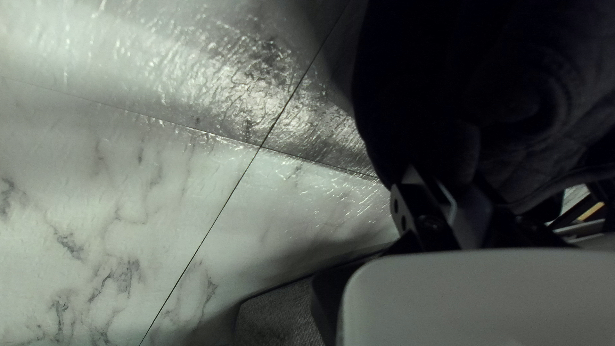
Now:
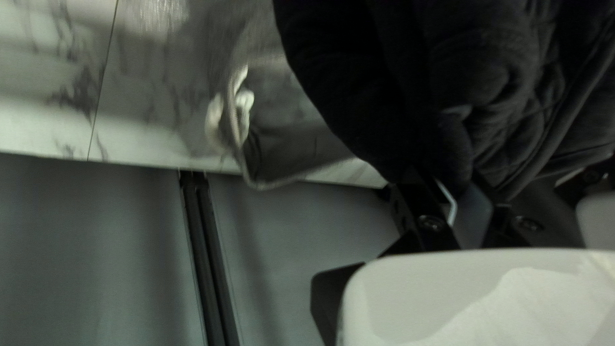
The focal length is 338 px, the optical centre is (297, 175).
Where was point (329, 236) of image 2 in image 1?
out of view
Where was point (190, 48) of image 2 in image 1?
[217, 326]
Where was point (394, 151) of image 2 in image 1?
moved
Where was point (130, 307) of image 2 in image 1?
out of view
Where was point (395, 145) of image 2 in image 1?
moved
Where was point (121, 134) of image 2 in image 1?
out of view
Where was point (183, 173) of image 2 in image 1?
out of view
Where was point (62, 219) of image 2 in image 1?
out of view
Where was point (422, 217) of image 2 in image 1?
on the gripper
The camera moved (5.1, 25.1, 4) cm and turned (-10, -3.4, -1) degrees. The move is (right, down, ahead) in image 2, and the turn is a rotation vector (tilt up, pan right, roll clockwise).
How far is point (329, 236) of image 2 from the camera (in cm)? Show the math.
In image 1: out of view, so can't triangulate
Depth by eye ≈ 64.2 cm
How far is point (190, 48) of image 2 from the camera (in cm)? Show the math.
In image 1: (217, 326)
Lens distortion: small
Corrected for the turn = (217, 326) rotated by (10, 3.4, 1) degrees = (240, 257)
Parallax in y = 257 - 48 = 209 px
Pixels from centre = 257 - 175 = 82 px
Depth = (focal length * move down - pixels from centre * move ahead) / parallax = (338 * 25.1 - 82 * 4) / 209 = (8483.8 - 328) / 209 = 8155.8 / 209 = 39.0 cm
